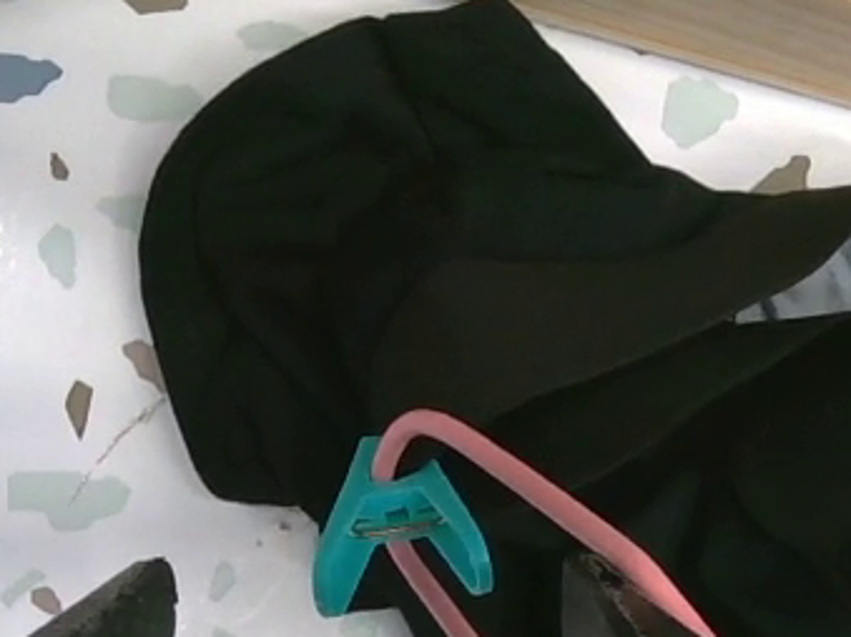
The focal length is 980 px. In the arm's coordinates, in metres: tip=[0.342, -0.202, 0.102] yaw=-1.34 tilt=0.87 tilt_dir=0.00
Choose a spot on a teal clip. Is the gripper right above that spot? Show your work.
Teal clip: pixel (417, 505)
Going straight down, the gripper lands at: (284, 519)
Gap right in the picture: about 0.013 m
Gap up in the picture: about 0.009 m
Picture right, in the arm's axes = (cos(yaw), sin(yaw)) = (cos(-1.34), sin(-1.34)) = (0.229, -0.973)
Picture up, in the arm's axes = (-sin(yaw), cos(yaw)) = (0.973, 0.229)
Move = gap right * picture right + gap up * picture up = 0.013 * (0.229, -0.973) + 0.009 * (0.973, 0.229) = (0.012, -0.011) m
New position = tip + move = (0.342, -0.202) + (0.012, -0.011) = (0.354, -0.213) m
Distance to move = sqrt(0.012^2 + (-0.011)^2) = 0.016 m
Lined up (within 0.02 m)? 0.016 < 0.02, so yes
